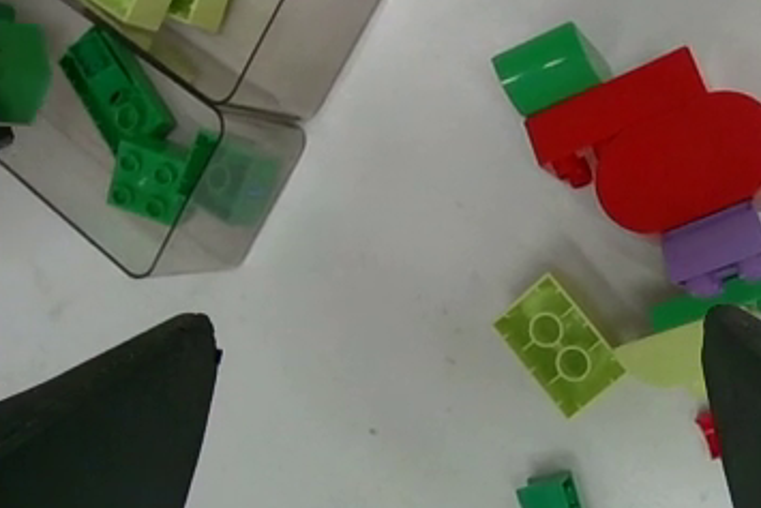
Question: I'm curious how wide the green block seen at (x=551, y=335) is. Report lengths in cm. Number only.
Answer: 2.8

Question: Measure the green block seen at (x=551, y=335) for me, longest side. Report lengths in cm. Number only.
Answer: 4.6

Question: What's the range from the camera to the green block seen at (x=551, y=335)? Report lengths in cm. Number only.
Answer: 32.0

